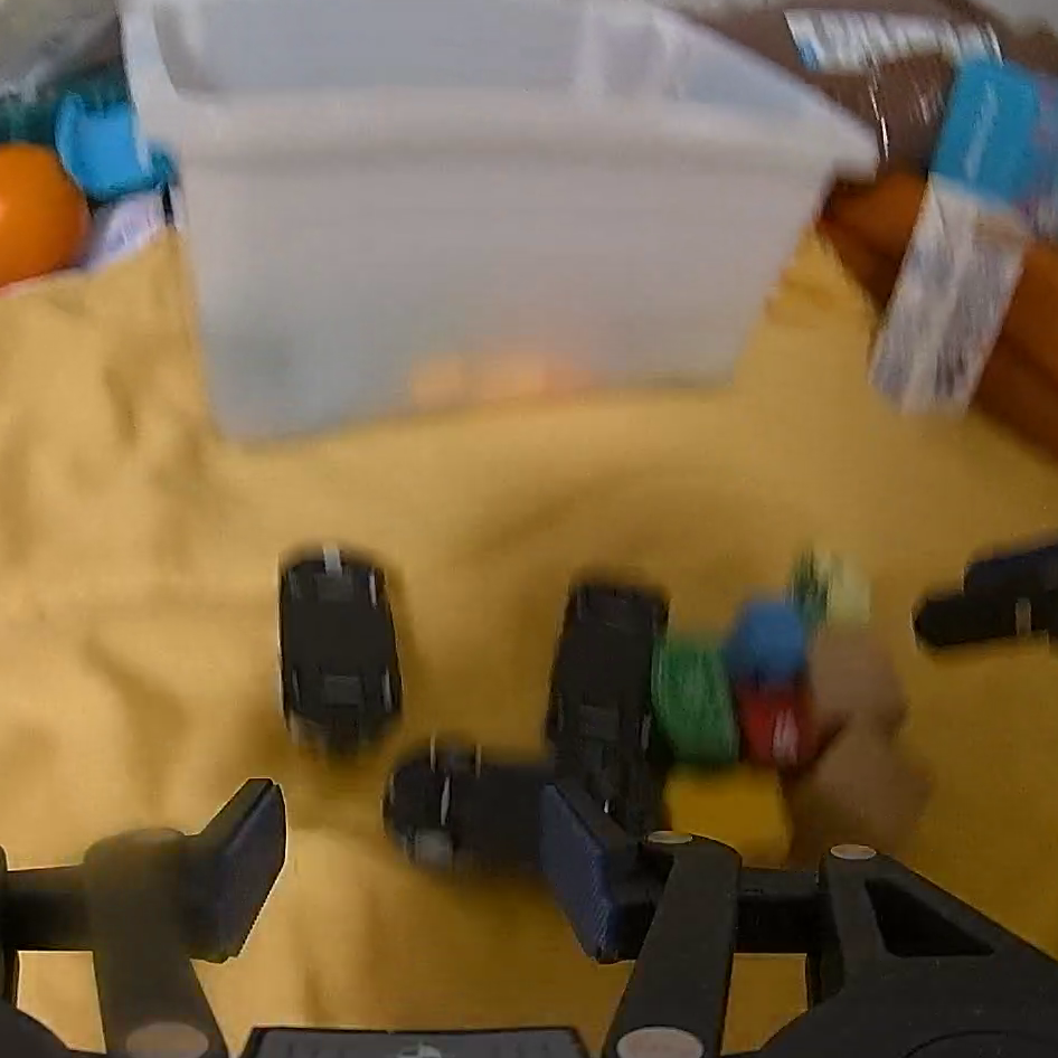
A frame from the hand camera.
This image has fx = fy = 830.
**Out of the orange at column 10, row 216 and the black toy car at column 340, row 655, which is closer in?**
Closer: the black toy car

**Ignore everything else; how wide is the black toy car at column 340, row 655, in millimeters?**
I'd say 29 millimeters.

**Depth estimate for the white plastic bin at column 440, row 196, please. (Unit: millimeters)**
About 231 millimeters.

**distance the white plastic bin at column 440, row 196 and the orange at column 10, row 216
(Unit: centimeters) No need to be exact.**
The distance is about 26 centimeters.

